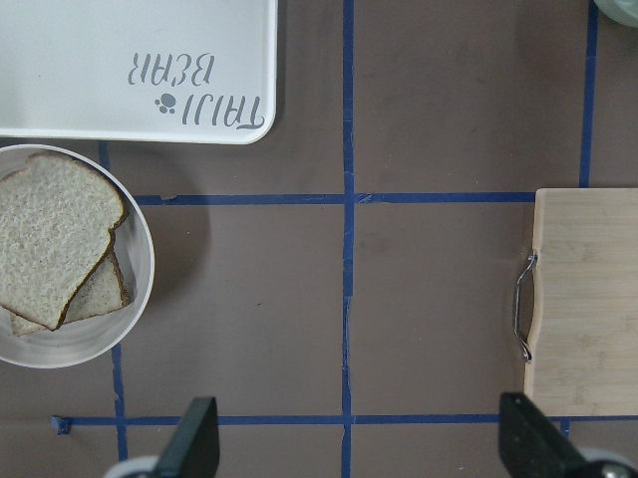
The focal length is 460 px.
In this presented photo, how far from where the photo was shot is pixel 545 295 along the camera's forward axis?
466 mm

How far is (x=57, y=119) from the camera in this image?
1.495 ft

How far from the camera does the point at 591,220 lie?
1.495 feet

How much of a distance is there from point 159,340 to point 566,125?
0.468m

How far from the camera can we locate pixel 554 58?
17.74 inches

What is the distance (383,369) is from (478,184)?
0.216 metres

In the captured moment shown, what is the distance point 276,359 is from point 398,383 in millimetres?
132

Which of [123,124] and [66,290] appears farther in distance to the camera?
[123,124]

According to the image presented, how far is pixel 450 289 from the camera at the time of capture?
0.481 metres

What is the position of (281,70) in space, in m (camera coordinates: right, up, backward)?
(-0.038, 0.165, -0.452)

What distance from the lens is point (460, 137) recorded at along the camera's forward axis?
46.1 centimetres

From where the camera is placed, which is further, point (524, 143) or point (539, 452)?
point (524, 143)

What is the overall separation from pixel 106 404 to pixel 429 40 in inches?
19.76

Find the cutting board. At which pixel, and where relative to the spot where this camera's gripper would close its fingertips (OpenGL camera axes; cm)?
(589, 298), offset (25.9, -0.2, -30.6)

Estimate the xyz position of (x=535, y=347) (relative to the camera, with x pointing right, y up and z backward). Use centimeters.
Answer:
(22.0, -11.1, -47.4)

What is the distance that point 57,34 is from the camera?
1.458ft

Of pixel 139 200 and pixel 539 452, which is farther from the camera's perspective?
pixel 139 200

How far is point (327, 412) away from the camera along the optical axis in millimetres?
498
